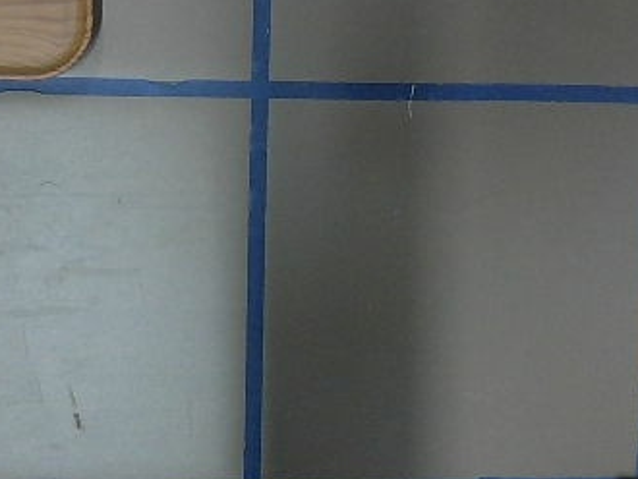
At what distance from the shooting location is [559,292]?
54.3 centimetres

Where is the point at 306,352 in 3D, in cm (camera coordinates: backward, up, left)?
(-53.2, -6.6, 0.8)

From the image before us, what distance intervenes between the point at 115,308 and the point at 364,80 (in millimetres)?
194

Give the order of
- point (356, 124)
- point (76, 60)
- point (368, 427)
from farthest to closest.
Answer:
point (368, 427), point (356, 124), point (76, 60)

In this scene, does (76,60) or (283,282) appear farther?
(283,282)

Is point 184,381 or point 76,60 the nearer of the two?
point 76,60

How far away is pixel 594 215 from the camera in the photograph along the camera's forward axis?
53.7 centimetres

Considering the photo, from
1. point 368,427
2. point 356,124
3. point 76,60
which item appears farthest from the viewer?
point 368,427

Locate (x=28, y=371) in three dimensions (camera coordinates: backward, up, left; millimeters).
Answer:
(-514, -76, 168)

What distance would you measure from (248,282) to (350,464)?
5.01 inches

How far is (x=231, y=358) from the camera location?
1.729ft

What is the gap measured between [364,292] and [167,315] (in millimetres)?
115

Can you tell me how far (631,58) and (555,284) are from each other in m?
0.14

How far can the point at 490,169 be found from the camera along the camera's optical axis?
1.720 feet

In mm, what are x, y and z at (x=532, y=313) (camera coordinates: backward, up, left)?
(-544, -44, -126)

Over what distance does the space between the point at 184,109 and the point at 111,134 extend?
4.4 centimetres

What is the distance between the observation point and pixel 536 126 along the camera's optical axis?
20.59 inches

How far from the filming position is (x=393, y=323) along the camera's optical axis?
21.05 inches

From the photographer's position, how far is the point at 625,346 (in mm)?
555

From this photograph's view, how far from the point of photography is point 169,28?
0.49 m

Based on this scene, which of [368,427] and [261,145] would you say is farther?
[368,427]

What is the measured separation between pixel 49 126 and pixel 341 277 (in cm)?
18.8

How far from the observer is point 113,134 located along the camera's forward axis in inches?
19.47
